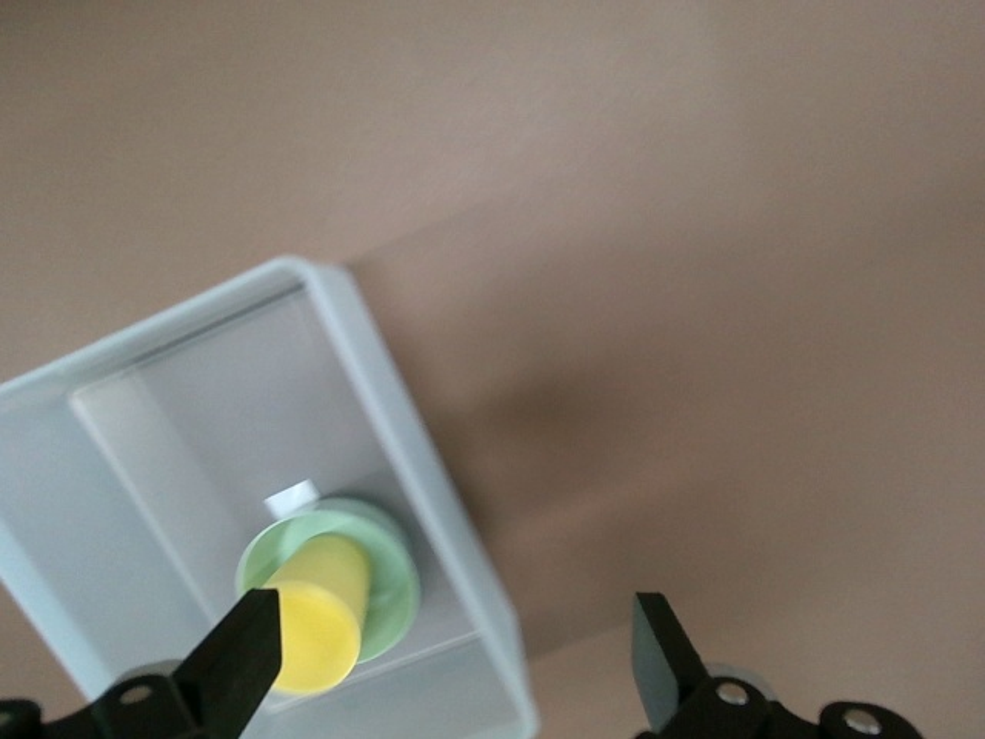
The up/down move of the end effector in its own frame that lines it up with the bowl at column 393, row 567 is 9cm down.
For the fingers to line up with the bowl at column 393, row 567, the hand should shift 6cm left.
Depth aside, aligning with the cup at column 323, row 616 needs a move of 8cm left and 7cm down.
